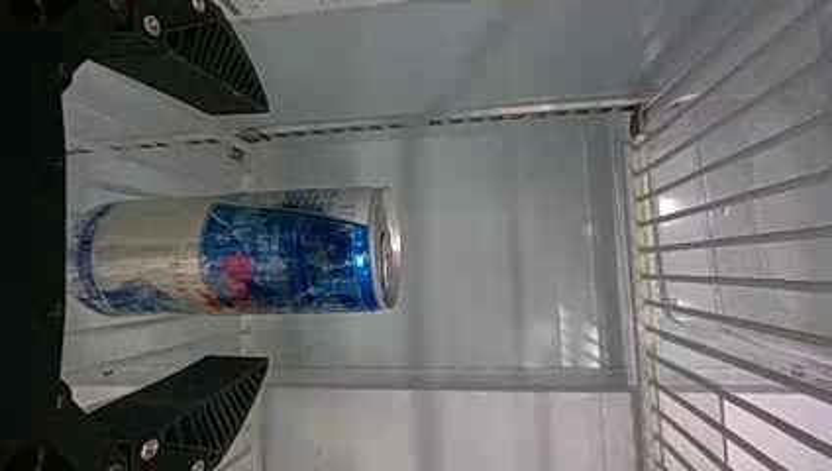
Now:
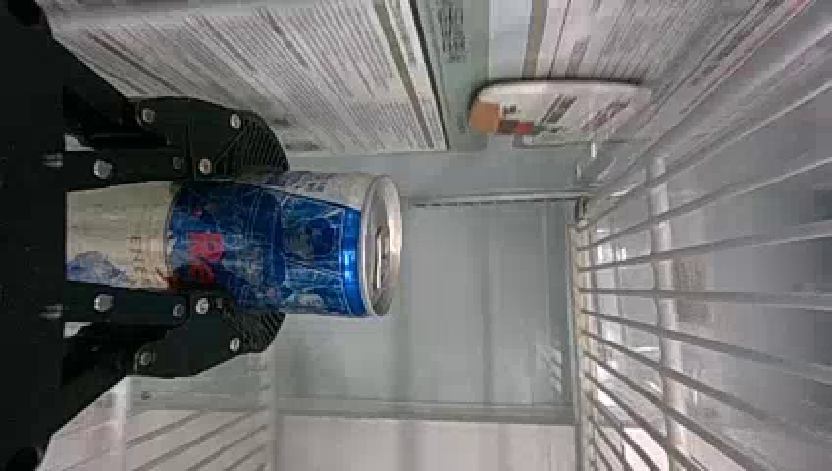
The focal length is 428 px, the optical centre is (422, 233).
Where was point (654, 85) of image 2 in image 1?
out of view
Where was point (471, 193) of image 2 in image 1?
[501, 100]
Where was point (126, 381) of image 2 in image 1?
hidden
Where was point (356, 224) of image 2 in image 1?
moved
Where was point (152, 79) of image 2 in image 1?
out of view
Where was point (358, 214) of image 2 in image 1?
moved
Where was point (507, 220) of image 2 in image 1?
[541, 144]
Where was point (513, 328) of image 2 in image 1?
[550, 276]
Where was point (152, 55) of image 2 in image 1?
out of view
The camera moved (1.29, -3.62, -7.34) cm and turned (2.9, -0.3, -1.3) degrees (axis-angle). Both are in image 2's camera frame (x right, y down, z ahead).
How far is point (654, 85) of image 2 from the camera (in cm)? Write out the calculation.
Match in image 1: out of view, so can't triangulate
Depth by eye: about 16.2 cm
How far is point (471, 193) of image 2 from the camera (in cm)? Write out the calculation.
Match in image 1: (501, 100)
Lens distortion: small
Without the rotation = (501, 100) rotated by (-2.9, 0.3, 1.3) degrees = (505, 125)
Disparity in y = 125 - 193 = -68 px
Pixels from centre = 125 - 233 = -108 px
Depth = (focal length * move down - pixels from centre * move ahead) / disparity = (428 * (-3.62) - (-108) * (-7.34)) / (-68) = (-1549.36 - 792.72) / (-68) = -2342.08 / (-68) = 34.4 cm
